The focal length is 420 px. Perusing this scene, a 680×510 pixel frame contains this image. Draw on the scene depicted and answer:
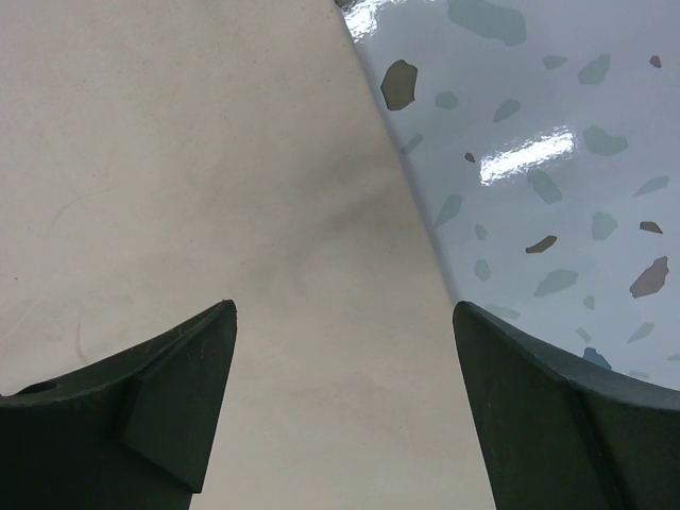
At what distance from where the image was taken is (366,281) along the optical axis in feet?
0.695

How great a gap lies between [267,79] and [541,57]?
0.108 metres

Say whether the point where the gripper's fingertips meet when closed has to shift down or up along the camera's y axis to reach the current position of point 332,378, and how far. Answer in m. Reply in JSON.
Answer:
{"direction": "down", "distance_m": 0.051}

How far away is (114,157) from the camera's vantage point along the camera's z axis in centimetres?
19.6

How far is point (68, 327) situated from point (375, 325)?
18.8cm

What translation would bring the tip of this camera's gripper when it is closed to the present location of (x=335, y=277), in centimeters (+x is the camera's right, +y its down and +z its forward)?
(-0.5, -1.0, 6.3)

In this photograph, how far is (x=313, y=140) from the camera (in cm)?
18.2

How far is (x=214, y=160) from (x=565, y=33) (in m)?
0.152

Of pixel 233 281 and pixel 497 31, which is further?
pixel 233 281

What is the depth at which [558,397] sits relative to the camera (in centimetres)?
7.5

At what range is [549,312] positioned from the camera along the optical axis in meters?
0.207

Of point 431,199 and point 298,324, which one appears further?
point 298,324

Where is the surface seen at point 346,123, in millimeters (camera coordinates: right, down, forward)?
(-1, -58, 176)

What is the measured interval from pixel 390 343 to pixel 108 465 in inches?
6.72

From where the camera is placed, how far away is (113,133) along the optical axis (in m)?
0.191

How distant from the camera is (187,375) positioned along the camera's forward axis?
0.103 metres

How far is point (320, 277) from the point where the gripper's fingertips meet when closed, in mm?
66

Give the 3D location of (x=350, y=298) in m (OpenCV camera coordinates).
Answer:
(0.001, 0.019, 0.217)

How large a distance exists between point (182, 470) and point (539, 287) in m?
0.171

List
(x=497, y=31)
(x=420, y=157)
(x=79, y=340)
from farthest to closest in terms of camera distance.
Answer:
(x=79, y=340), (x=420, y=157), (x=497, y=31)

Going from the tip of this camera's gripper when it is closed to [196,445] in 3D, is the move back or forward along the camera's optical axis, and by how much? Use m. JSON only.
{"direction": "back", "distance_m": 0.040}

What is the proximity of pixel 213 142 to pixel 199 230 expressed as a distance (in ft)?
0.149

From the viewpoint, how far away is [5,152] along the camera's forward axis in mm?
202

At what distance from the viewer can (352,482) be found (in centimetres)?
28.8

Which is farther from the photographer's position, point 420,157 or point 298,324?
point 298,324

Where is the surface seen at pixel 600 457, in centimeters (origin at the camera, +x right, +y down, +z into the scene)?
(3.9, 3.0, 6.3)

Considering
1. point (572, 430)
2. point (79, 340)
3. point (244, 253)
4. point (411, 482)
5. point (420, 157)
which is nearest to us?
point (572, 430)
